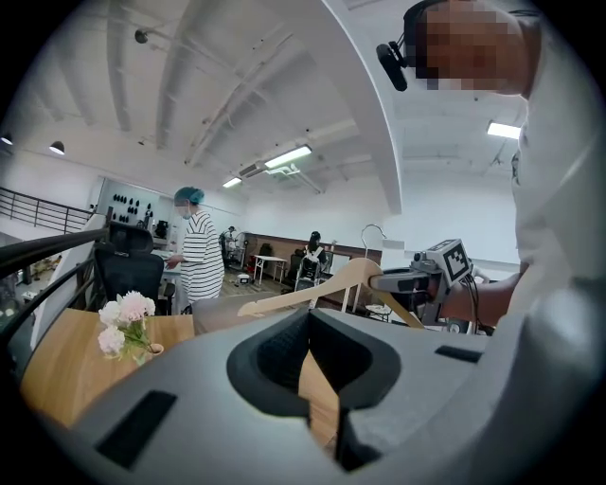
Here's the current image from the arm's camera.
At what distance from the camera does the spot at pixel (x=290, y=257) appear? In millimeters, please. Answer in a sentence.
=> The spot at pixel (x=290, y=257) appears at a camera distance of 3987 mm.
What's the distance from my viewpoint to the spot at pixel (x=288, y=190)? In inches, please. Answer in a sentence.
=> The range from the camera to the spot at pixel (x=288, y=190) is 172.6 in.
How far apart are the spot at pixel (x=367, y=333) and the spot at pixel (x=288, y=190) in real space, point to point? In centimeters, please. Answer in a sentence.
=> A string stretched from the spot at pixel (x=367, y=333) to the spot at pixel (x=288, y=190) would measure 464.5 cm.
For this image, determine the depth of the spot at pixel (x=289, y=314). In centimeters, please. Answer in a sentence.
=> From where the picture was taken, the spot at pixel (x=289, y=314) is about 9.7 cm away.
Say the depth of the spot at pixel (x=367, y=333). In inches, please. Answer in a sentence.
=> The spot at pixel (x=367, y=333) lies at roughly 2.4 in from the camera.
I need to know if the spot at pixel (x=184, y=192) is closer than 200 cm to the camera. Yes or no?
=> Yes.
